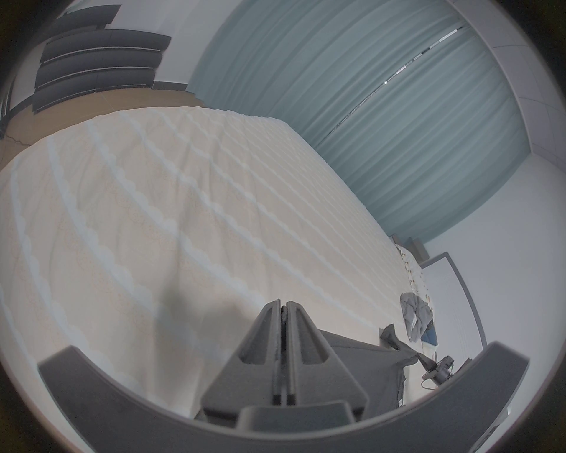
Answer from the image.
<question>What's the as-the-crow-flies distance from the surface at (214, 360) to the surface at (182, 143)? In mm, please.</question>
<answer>339 mm</answer>
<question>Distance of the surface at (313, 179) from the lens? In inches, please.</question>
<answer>23.3 in</answer>
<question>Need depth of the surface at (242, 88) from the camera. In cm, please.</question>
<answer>118.1 cm</answer>
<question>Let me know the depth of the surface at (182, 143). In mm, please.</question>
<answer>239 mm</answer>
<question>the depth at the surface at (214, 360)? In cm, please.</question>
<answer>11.3 cm</answer>
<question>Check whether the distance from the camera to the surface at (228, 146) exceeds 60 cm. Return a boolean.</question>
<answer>false</answer>
